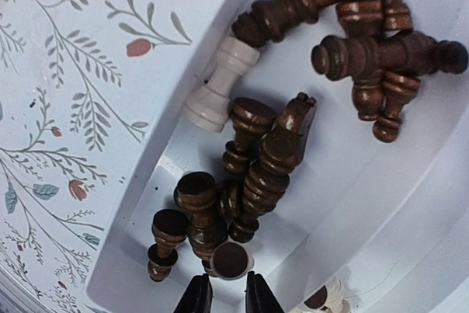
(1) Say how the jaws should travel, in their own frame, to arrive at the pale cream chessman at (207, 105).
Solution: left 0.006 m, up 0.063 m, forward 0.024 m
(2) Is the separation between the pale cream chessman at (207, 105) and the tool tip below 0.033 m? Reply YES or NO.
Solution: NO
